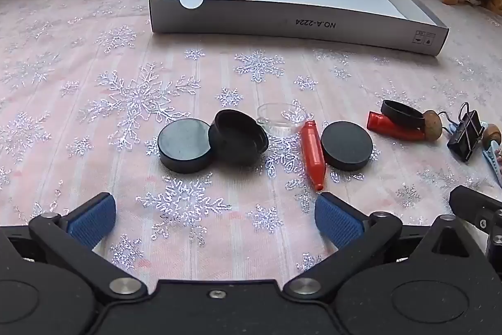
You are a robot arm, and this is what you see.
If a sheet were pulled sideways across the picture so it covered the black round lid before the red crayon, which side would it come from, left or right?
left

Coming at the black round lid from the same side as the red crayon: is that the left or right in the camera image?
right

